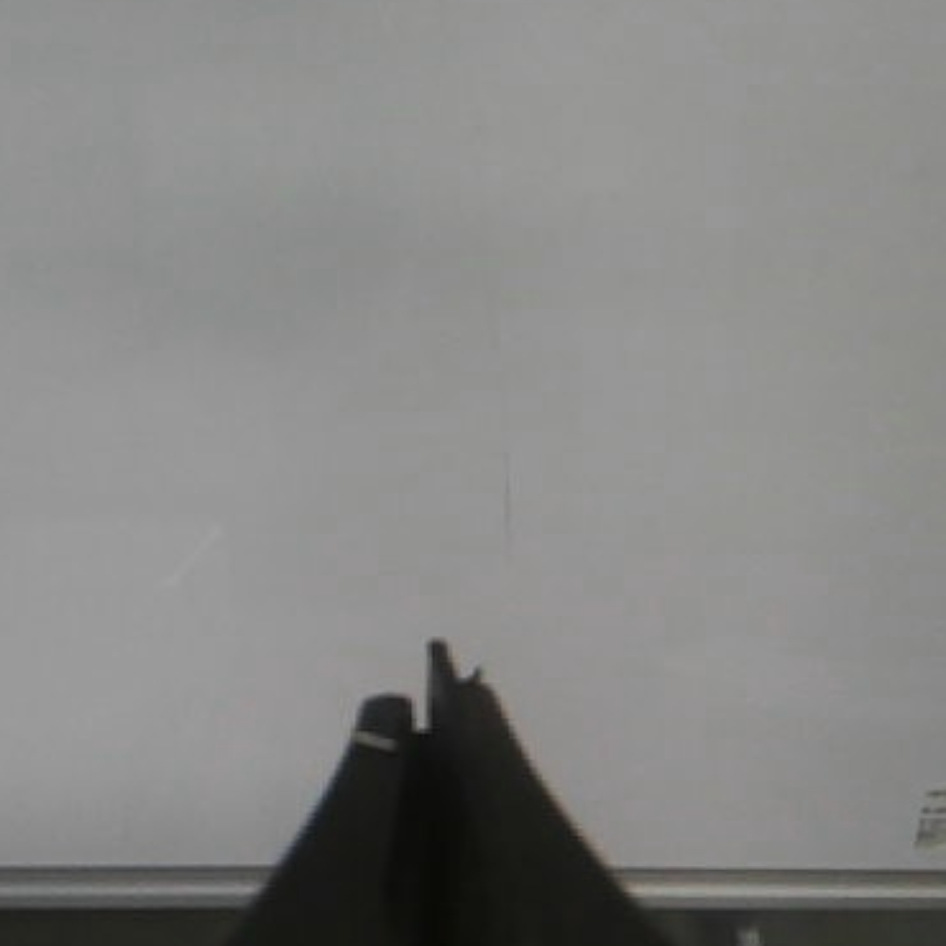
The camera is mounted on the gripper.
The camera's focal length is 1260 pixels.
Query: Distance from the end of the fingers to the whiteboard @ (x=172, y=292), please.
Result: 25.4 centimetres
